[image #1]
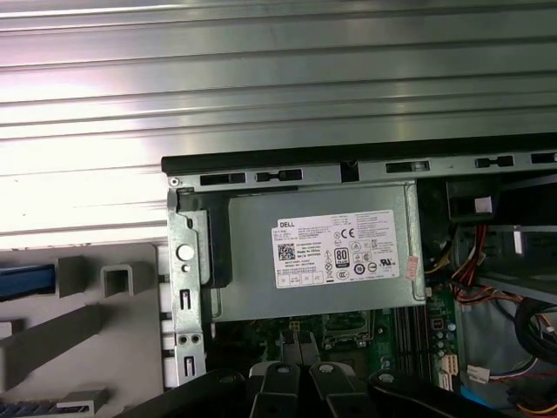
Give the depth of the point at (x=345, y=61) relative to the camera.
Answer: 15.2 inches.
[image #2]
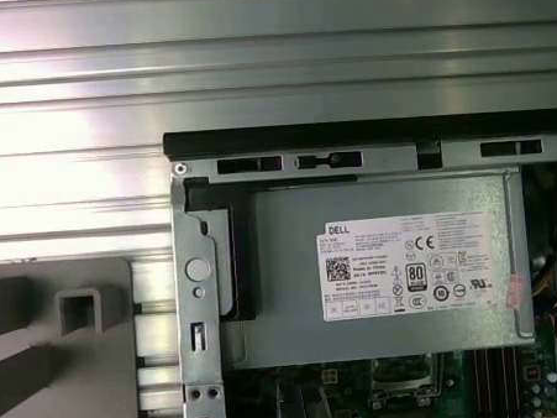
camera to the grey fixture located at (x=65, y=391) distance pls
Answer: 13.9 inches.
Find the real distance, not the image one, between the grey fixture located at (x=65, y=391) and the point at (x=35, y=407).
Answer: 1.0 inches.
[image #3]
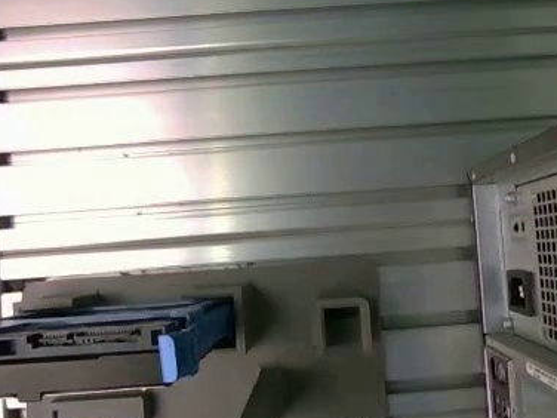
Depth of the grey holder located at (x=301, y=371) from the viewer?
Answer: 14.1 inches.
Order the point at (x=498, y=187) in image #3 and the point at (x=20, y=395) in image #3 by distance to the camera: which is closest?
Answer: The point at (x=20, y=395) in image #3.
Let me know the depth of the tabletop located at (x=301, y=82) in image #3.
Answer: 14.8 inches.
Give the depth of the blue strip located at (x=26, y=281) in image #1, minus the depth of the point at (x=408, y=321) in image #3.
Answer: -2.8 inches.
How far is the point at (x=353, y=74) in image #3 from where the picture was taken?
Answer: 14.7 inches.
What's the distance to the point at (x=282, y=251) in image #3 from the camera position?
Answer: 14.5 inches.
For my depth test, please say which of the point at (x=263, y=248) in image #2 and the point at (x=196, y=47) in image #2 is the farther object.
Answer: The point at (x=196, y=47) in image #2.
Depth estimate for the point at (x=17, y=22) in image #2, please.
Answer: 14.8 inches.
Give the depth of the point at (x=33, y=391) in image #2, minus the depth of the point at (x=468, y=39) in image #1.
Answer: -2.4 inches.
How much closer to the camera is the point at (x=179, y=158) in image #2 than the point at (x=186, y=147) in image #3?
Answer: 6.8 inches.
